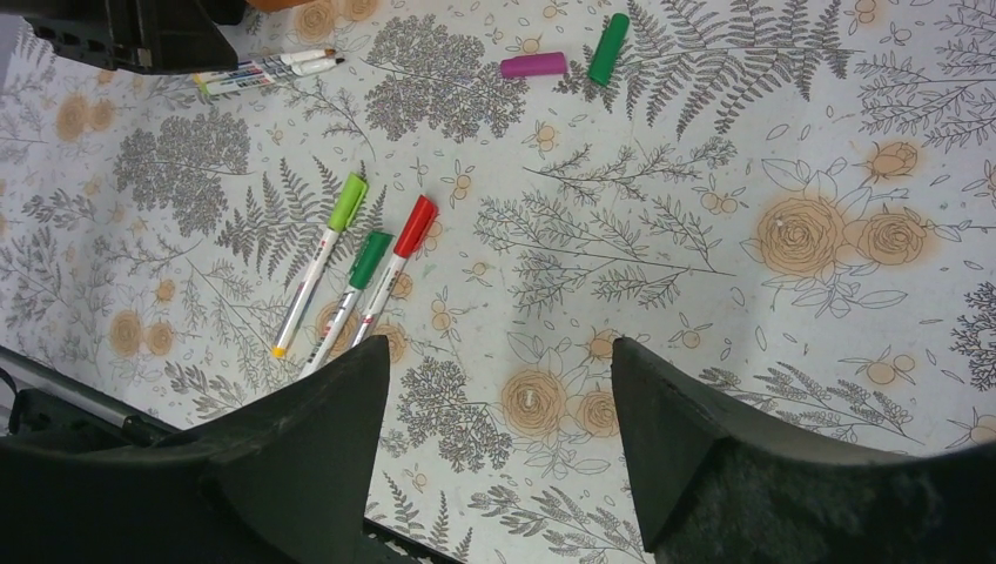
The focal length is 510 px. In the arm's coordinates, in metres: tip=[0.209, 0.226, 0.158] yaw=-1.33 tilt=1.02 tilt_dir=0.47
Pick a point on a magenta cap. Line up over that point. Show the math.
Magenta cap: at (547, 64)
Spot straight below the gripper: (595, 342)
Gap right in the picture ≈ -0.024 m
Gap up in the picture ≈ 0.169 m
Picture right, in the arm's axes = (cos(yaw), sin(yaw)) = (cos(-1.33), sin(-1.33)) = (0.238, -0.971)
Picture up, in the arm's axes = (-sin(yaw), cos(yaw)) = (0.971, 0.238)
Move = gap right · picture right + gap up · picture up = -0.024 · (0.238, -0.971) + 0.169 · (0.971, 0.238) = (0.158, 0.064) m
Goal = tip + move = (0.209, 0.226) + (0.158, 0.064) = (0.367, 0.290) m
Distance to move = √(0.158² + 0.064²) = 0.170 m
Lined up before the move (within 0.02 m)? 0.170 ≥ 0.02, so no
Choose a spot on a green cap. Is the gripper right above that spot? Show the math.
Green cap: at (354, 188)
Spot straight below the gripper: (595, 342)
Gap right in the picture ≈ -0.162 m
Gap up in the picture ≈ 0.104 m
Picture right, in the arm's axes = (cos(yaw), sin(yaw)) = (cos(-1.33), sin(-1.33)) = (0.238, -0.971)
Picture up, in the arm's axes = (-sin(yaw), cos(yaw)) = (0.971, 0.238)
Move = gap right · picture right + gap up · picture up = -0.162 · (0.238, -0.971) + 0.104 · (0.971, 0.238) = (0.062, 0.182) m
Goal = tip + move = (0.209, 0.226) + (0.062, 0.182) = (0.271, 0.408) m
Distance to move = √(0.062² + 0.182²) = 0.192 m
Lined up (within 0.02 m)? 0.192 ≥ 0.02, so no
